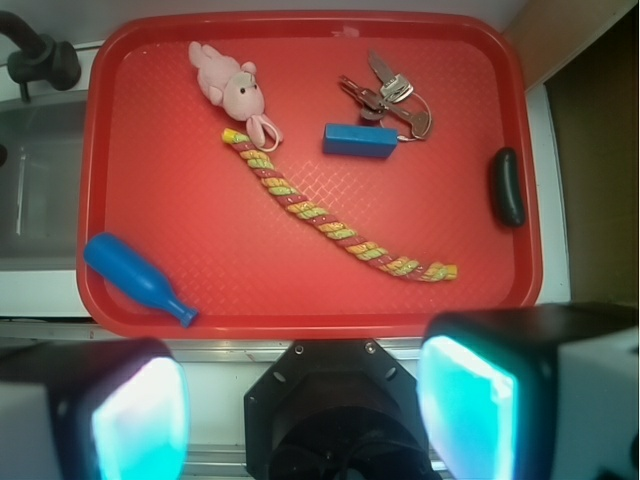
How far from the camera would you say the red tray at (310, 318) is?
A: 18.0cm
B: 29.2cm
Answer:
B
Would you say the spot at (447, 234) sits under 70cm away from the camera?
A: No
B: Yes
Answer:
B
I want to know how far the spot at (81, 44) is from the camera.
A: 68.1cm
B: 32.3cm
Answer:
B
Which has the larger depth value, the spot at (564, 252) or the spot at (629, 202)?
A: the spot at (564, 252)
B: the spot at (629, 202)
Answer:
A
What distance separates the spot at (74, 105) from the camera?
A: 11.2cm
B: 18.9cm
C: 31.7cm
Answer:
C
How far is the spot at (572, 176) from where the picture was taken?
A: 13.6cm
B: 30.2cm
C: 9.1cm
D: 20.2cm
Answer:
B
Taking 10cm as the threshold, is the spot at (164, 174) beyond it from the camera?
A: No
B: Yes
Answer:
B
